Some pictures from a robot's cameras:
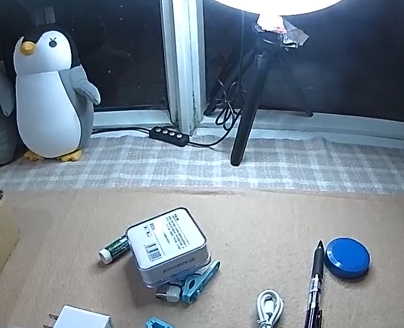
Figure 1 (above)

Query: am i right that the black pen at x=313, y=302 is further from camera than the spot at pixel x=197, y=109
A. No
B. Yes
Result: A
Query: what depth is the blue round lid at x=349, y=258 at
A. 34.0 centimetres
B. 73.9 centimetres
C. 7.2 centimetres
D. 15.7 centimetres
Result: A
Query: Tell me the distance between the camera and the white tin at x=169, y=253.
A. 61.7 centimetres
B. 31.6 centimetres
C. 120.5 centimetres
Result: B
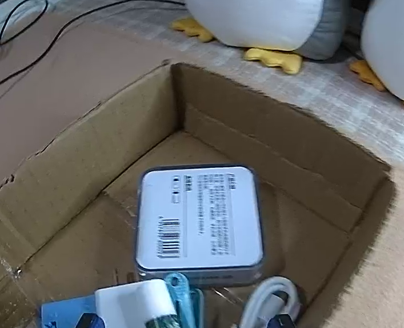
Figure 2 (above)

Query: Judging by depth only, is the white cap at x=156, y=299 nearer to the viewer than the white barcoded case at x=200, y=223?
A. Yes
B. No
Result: A
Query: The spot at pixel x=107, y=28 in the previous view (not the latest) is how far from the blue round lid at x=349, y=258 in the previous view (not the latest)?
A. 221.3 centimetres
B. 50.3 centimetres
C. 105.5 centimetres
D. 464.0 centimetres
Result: B
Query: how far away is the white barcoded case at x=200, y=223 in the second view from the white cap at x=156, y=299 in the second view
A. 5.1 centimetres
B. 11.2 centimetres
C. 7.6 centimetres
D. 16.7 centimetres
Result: A
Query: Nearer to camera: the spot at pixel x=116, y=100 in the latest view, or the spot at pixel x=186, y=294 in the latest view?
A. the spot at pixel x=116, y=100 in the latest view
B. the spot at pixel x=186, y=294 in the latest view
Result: B
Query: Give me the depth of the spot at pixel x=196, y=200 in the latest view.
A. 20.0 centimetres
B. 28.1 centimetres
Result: A
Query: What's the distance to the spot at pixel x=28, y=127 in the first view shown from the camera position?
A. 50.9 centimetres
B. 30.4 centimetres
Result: A
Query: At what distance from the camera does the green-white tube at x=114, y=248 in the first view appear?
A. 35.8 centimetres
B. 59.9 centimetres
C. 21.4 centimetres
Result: A
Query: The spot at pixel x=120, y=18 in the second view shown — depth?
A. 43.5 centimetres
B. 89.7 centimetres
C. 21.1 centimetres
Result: A
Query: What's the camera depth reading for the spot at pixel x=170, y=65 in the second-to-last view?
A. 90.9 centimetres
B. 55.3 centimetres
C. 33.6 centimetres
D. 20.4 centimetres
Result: B
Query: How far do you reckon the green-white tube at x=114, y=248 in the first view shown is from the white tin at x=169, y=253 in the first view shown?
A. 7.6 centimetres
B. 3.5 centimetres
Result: A
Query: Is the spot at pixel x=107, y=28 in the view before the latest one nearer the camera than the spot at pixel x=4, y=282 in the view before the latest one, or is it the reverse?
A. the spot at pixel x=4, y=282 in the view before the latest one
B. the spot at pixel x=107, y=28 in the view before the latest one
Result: A
